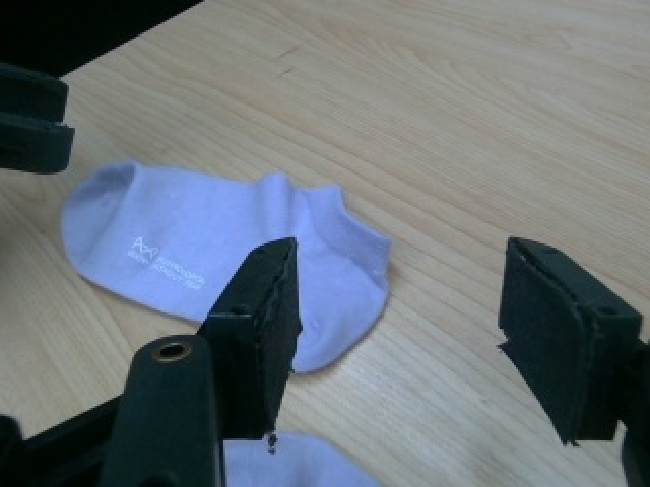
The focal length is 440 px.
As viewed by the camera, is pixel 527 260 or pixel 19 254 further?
pixel 19 254

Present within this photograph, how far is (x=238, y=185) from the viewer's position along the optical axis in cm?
24.1

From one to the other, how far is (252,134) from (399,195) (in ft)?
0.35

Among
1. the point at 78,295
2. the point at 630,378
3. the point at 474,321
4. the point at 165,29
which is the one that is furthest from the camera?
the point at 165,29

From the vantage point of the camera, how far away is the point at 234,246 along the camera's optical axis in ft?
0.70

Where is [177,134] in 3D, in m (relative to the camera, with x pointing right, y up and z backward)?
(-0.093, 0.069, -0.290)

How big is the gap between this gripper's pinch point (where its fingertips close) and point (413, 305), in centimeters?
7.1

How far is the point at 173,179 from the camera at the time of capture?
9.82 inches

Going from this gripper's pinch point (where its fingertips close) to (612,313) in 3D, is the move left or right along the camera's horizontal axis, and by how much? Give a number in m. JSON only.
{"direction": "right", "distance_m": 0.027}

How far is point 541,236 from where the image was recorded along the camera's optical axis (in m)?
0.18

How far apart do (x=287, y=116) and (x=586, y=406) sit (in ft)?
0.79

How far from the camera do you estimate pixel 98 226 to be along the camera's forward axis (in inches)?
9.68

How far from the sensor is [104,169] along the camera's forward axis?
0.25m

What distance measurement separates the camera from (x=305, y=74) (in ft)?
1.00

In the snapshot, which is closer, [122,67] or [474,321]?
[474,321]

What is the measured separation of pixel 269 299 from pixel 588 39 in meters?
0.29

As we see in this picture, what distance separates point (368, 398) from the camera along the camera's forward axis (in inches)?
6.24

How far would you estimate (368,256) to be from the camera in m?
0.18

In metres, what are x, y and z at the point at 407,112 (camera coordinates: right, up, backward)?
(0.049, 0.077, -0.256)

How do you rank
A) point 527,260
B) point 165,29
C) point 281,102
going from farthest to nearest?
point 165,29 → point 281,102 → point 527,260

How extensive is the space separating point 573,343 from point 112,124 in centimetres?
32.1

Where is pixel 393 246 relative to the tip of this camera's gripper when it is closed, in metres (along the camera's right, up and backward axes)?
(0.013, 0.005, -0.087)

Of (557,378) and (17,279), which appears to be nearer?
(557,378)

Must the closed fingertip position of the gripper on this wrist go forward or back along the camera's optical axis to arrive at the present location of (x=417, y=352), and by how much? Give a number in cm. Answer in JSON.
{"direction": "forward", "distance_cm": 5.4}

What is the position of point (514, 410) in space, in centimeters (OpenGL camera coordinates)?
(6.5, -5.7, -14.4)

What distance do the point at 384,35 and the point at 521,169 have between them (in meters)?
0.16
